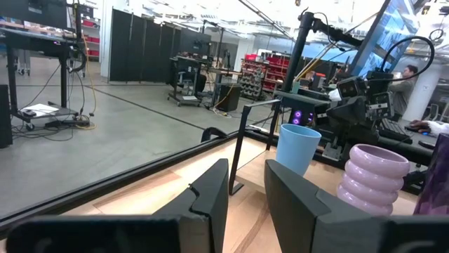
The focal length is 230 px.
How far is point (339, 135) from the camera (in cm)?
69.1
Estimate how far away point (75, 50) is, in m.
2.397
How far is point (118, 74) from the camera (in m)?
4.439
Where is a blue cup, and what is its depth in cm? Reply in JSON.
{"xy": [299, 138], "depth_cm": 41.8}
